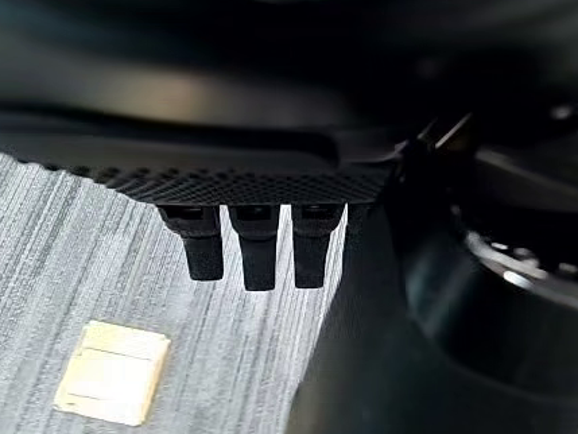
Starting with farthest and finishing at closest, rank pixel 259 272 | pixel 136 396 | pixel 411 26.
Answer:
1. pixel 136 396
2. pixel 259 272
3. pixel 411 26

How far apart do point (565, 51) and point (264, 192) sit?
0.053 m

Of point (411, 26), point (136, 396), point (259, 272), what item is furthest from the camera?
point (136, 396)

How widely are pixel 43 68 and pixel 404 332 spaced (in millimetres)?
62

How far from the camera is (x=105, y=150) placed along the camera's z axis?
64 mm

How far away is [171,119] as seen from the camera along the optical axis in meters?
0.059

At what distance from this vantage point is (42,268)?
24.08 inches

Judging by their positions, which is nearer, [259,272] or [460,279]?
[460,279]

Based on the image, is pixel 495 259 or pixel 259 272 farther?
pixel 259 272

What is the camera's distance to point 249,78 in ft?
0.182

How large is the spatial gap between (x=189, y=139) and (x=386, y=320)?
4.2 centimetres

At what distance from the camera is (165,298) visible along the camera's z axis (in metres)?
0.595

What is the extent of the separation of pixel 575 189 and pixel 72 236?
26.66 inches

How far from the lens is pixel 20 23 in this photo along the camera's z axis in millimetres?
52

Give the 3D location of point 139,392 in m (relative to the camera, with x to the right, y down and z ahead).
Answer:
(-0.205, 0.241, 0.547)

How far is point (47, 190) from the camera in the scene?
651 millimetres

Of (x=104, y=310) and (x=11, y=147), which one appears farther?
(x=104, y=310)

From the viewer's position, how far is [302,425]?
0.282 feet

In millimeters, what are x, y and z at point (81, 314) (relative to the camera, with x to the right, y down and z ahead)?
(-301, 142, 589)

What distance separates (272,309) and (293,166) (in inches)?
21.44

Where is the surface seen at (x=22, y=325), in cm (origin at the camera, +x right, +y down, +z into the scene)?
(-38.2, 15.6, 58.3)

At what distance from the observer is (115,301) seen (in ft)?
1.952

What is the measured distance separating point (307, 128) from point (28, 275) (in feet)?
2.228
